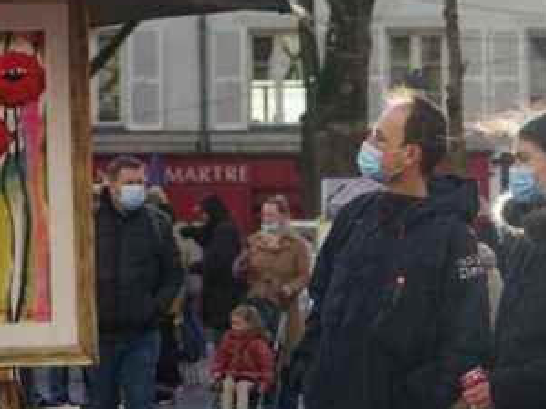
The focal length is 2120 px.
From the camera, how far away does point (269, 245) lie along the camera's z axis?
1774 centimetres

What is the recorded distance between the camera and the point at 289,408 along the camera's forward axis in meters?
8.53

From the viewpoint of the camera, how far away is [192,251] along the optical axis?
2456 centimetres

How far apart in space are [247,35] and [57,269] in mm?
39827

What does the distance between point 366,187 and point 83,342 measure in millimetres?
3880

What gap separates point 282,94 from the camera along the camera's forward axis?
150 ft

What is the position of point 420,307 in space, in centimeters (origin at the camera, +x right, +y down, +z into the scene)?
(44, 31, 633)

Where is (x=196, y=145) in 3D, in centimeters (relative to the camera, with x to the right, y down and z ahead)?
(-163, -126, 4527)

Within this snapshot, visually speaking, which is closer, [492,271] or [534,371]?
[534,371]

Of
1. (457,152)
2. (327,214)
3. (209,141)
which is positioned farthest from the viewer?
(209,141)

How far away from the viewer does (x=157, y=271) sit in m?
12.0

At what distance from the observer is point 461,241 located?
6.43 meters

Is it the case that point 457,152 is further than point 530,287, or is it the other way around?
point 457,152

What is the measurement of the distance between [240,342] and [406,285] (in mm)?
10709

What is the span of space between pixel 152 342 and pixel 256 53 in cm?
3453

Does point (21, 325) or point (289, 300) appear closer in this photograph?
point (21, 325)

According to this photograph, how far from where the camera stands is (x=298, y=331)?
17.0 metres

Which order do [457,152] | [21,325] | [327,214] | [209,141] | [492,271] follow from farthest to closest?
[209,141] > [457,152] > [327,214] > [492,271] > [21,325]

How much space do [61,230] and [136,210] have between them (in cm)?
637

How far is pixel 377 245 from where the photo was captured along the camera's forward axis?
6446 millimetres

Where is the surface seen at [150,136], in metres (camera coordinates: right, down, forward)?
(-2.61, -1.46, 45.40)

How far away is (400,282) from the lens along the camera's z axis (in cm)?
634

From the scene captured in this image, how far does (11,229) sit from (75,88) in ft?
1.39
